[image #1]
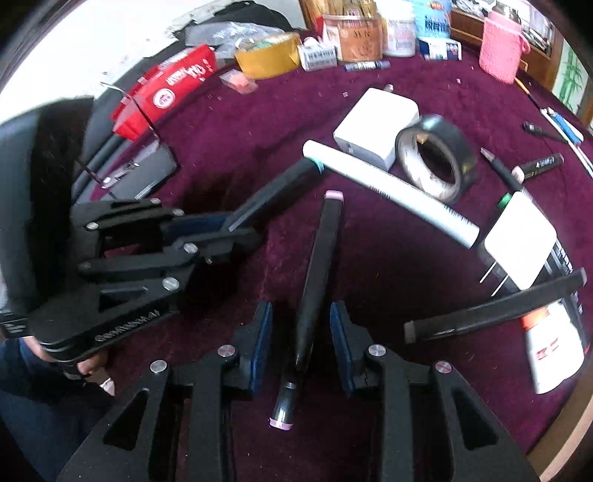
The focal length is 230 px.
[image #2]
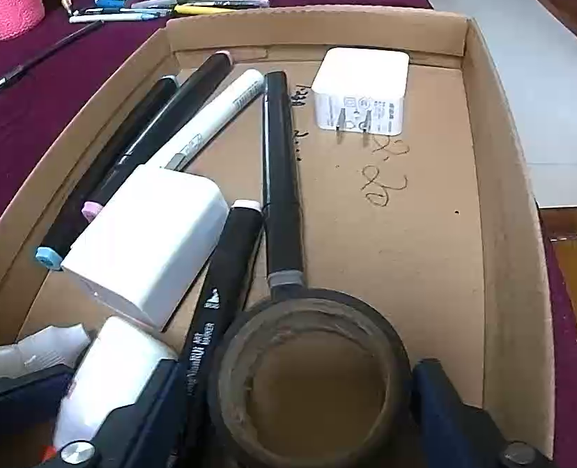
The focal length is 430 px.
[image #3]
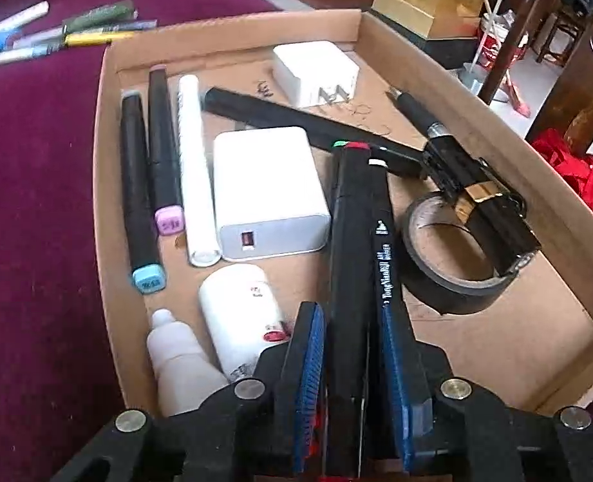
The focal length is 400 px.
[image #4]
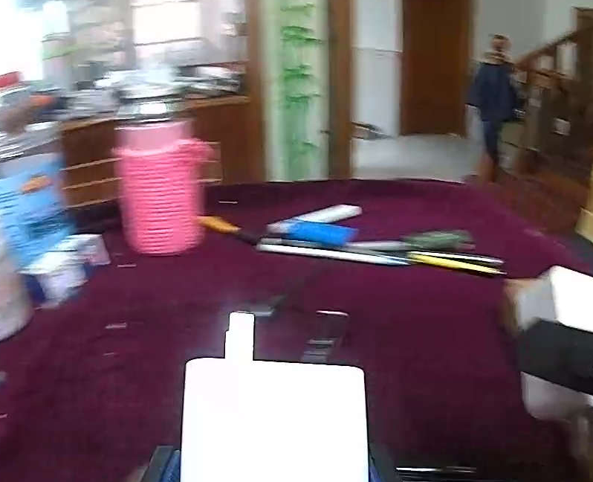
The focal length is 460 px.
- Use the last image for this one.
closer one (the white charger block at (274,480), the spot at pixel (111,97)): white charger block at (274,480)
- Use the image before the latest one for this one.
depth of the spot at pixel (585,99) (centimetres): 54.4
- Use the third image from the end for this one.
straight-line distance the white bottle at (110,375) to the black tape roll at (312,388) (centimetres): 6.4
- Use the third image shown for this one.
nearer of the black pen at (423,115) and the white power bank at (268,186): white power bank
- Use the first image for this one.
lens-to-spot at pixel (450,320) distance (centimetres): 9.5
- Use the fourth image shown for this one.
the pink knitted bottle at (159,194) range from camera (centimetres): 46.0
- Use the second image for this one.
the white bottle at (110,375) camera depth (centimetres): 11.9
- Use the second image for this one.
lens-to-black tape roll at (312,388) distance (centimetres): 13.1
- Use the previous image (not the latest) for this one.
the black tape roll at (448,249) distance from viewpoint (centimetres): 18.4
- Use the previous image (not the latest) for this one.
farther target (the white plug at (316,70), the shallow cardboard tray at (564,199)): white plug
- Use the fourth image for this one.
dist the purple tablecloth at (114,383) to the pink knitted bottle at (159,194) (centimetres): 22.2
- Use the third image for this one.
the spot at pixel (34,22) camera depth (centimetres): 34.2
